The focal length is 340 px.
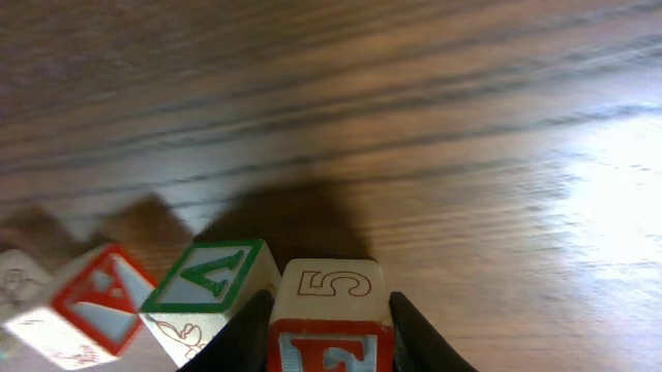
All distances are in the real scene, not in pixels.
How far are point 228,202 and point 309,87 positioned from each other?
0.149ft

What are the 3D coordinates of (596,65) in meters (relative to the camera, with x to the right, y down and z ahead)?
(0.054, -0.024, 0.066)

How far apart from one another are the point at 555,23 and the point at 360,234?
6.8 centimetres

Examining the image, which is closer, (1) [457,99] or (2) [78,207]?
(1) [457,99]

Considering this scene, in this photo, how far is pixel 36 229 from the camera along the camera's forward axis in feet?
0.421

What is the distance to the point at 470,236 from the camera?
3.67 inches

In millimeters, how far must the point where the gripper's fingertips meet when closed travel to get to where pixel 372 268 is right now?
17

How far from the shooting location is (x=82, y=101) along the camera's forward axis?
0.093 meters

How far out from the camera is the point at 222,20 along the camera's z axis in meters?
0.075

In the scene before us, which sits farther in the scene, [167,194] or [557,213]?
[167,194]

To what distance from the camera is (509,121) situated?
0.247 ft

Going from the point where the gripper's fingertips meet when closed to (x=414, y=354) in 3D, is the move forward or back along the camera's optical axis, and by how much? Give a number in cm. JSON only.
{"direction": "back", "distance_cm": 3.0}

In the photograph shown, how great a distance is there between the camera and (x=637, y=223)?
0.082 metres

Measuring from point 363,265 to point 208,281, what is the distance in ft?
0.147

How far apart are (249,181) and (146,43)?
0.043 metres

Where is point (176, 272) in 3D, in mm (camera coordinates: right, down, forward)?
(-46, 27, 101)

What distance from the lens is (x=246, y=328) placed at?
7.0cm

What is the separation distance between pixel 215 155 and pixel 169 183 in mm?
21

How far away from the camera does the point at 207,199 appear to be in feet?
0.342

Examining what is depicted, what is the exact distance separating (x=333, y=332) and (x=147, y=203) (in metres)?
0.075

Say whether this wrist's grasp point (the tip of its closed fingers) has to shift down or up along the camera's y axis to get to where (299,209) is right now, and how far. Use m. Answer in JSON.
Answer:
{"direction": "up", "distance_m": 0.028}

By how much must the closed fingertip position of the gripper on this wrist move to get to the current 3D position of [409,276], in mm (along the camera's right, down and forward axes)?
(26, -6, 11)

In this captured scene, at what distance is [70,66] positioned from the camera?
0.290 ft

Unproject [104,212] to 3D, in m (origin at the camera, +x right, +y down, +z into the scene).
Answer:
(-0.078, 0.010, 0.116)
